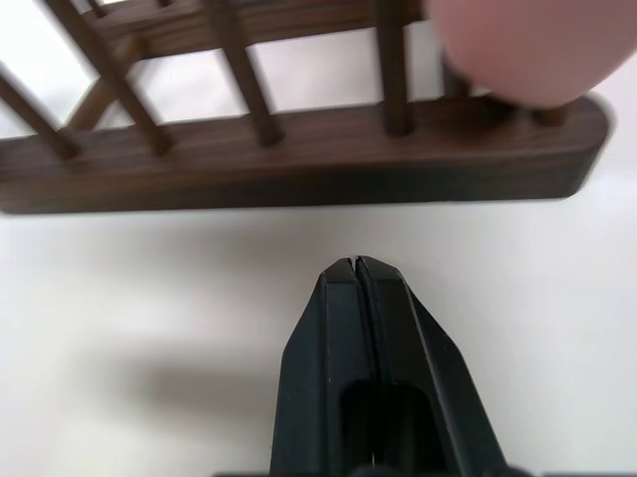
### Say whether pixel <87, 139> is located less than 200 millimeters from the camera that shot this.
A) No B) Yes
B)

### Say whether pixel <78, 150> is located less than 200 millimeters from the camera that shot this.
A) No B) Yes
B)

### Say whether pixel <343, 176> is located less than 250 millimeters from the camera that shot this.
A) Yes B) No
A)

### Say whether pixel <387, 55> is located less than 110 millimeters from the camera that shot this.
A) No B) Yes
B)

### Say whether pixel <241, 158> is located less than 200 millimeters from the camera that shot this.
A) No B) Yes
B)

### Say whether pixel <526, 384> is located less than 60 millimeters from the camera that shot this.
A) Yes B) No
B)

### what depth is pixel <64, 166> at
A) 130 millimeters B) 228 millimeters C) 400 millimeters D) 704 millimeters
A)

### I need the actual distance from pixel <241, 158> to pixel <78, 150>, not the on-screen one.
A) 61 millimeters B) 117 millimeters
A)

